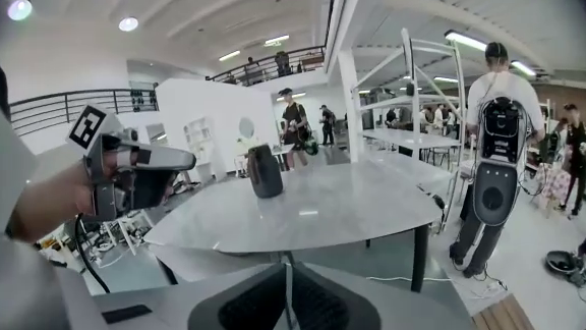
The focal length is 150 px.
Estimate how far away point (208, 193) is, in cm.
91.4
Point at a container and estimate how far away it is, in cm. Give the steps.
Pixel: (265, 172)
Edges: (248, 175), (279, 168)
Span in the image = √((279 − 248)² + (175 − 168)²) = 32 px
Actual span ≈ 13.1 cm
Distance = focal length × actual span ÷ span in the image = 150 × 13.1 ÷ 32 = 61.4 cm
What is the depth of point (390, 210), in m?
0.403
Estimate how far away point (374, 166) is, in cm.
76.5
